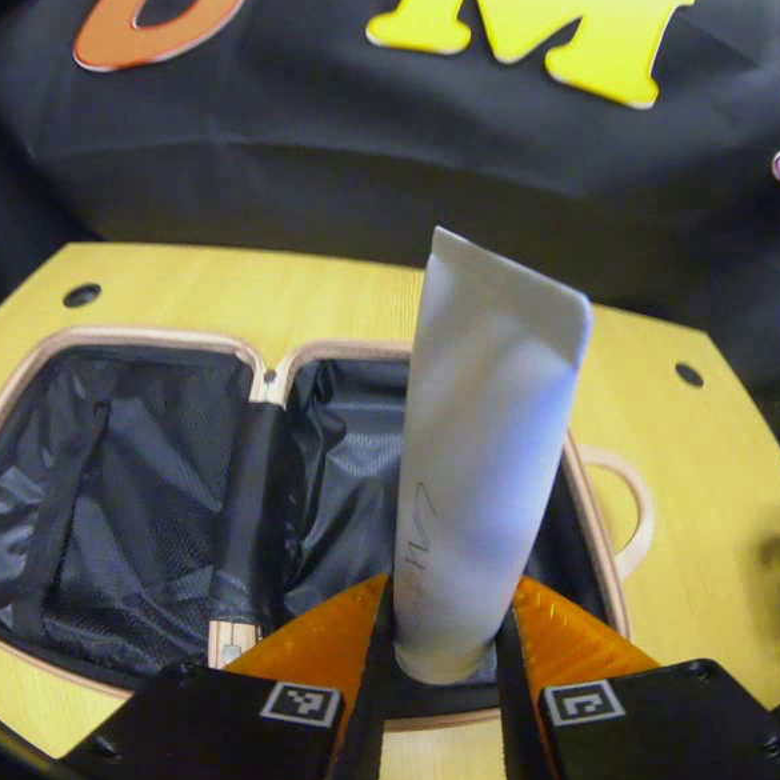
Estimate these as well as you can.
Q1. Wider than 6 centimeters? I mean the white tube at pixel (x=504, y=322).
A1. no

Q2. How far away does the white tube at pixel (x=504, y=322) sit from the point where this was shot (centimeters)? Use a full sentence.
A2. From the viewpoint of this photo, the white tube at pixel (x=504, y=322) is 6.8 centimeters away.

